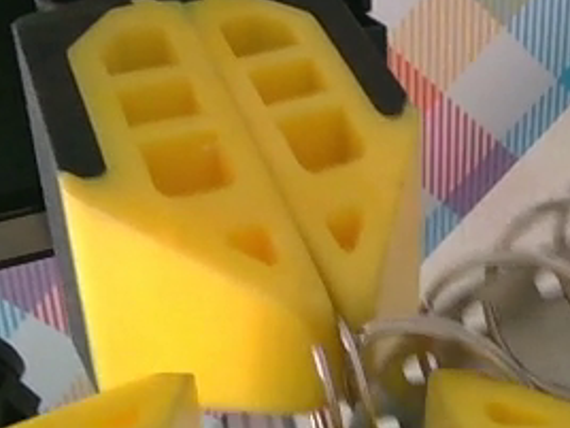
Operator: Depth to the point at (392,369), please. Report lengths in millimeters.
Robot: The camera is 102 millimeters from the point at (392,369).
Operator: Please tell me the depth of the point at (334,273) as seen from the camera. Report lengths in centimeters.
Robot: The depth is 9.8 centimeters.
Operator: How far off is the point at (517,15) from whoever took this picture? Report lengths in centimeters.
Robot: It's about 80.4 centimeters away.
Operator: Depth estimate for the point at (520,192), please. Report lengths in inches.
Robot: 30.6 inches or so.
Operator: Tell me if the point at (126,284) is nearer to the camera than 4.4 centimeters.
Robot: No
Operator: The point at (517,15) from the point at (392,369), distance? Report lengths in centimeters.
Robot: My estimate is 76.6 centimeters.
